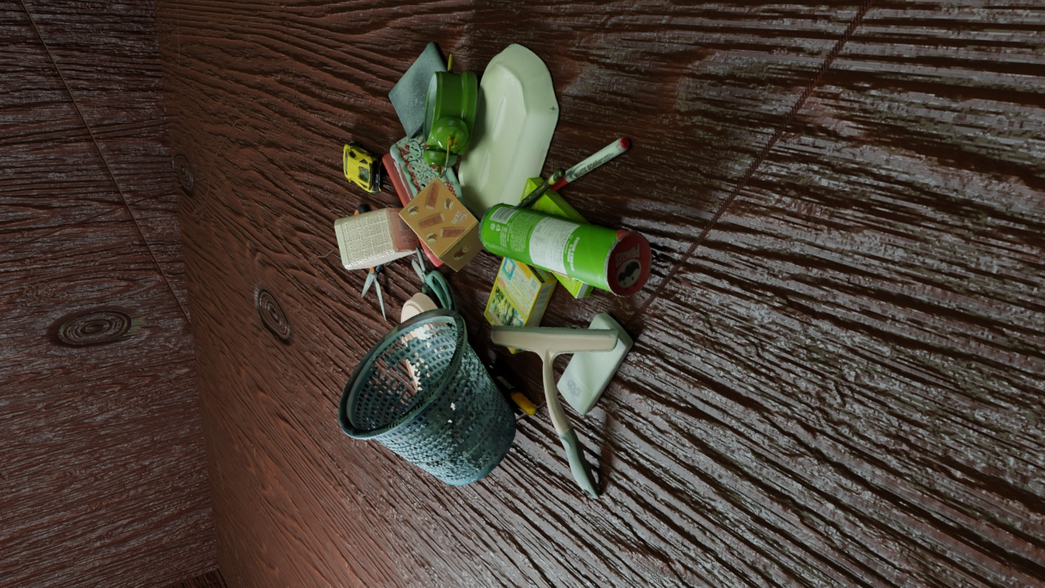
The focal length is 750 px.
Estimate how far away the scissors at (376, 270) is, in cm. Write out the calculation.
Opposite edges: (360, 204), (385, 320)
Physical size parallel to the image plane ≈ 22.5 cm
Size in the image = √((385 - 360)² + (320 - 204)²) = 119 px
Depth = focal length · physical size / size in the image = 750 · 22.5 / 119 = 141.8 cm
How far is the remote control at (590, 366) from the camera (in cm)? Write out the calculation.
Opposite edges: (618, 322), (568, 404)
Physical size parallel to the image plane ≈ 12.2 cm
Size in the image = √((618 - 568)² + (404 - 322)²) = 96 px
Depth = focal length · physical size / size in the image = 750 · 12.2 / 96 = 95.3 cm
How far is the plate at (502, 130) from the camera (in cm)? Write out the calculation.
Opposite edges: (522, 45), (479, 216)
Physical size parallel to the image plane ≈ 24.3 cm
Size in the image = √((522 - 479)² + (216 - 45)²) = 176 px
Depth = focal length · physical size / size in the image = 750 · 24.3 / 176 = 103.6 cm
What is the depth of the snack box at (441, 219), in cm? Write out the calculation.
Opposite edges: (416, 195), (471, 259)
Physical size parallel to the image plane ≈ 12.1 cm
Size in the image = √((471 - 416)² + (259 - 195)²) = 84 px
Depth = focal length · physical size / size in the image = 750 · 12.1 / 84 = 108.0 cm
